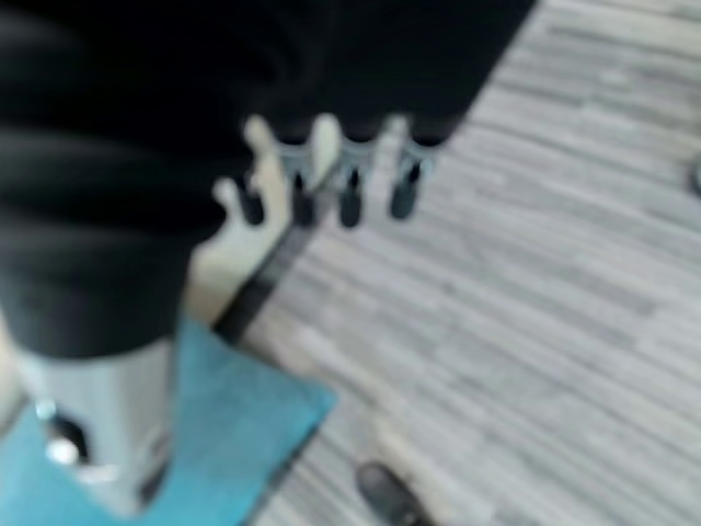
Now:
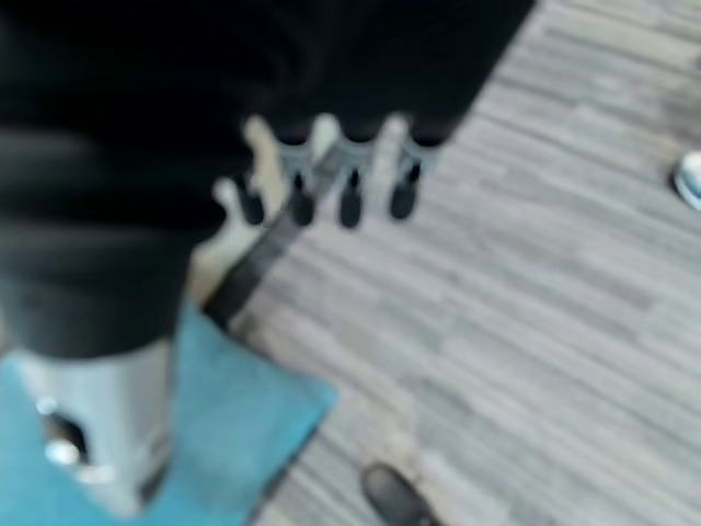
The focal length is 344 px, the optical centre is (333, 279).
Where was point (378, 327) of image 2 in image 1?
[376, 335]
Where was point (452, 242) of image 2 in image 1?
[449, 252]
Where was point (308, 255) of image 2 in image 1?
[312, 268]
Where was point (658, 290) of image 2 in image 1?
[662, 296]
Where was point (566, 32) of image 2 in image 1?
[575, 28]
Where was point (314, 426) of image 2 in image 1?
[315, 426]
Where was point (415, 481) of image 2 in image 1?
[406, 479]
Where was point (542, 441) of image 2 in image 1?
[531, 446]
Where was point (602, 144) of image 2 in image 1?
[609, 144]
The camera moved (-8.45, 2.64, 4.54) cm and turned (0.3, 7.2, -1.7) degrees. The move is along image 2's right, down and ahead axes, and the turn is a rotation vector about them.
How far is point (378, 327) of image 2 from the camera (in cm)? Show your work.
Same point in image 1: (376, 335)
Lens distortion: small
With the camera's turn undone = (376, 335) rotated by (-0.3, -7.2, 1.7) degrees = (331, 337)
Disparity in x = 331 − 378 = -47 px
Pixels from centre = 331 − 333 = -2 px
Depth = (focal length × move right − pixels from centre × move ahead) ÷ disparity = (344 × (-8.45) − (-2) × 4.54) ÷ (-47) = (-2906.8 − (-9.08)) ÷ (-47) = -2897.72 ÷ (-47) = 61.7 cm
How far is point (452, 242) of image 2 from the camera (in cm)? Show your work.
Same point in image 1: (449, 252)
Lens distortion: small
With the camera's turn undone = (449, 252) rotated by (-0.3, -7.2, 1.7) degrees = (403, 257)
Disparity in x = 403 − 452 = -49 px
Pixels from centre = 403 − 333 = 70 px
Depth = (focal length × move right − pixels from centre × move ahead) ÷ disparity = (344 × (-8.45) − 70 × 4.54) ÷ (-49) = (-2906.8 − 317.8) ÷ (-49) = -3224.6 ÷ (-49) = 65.8 cm
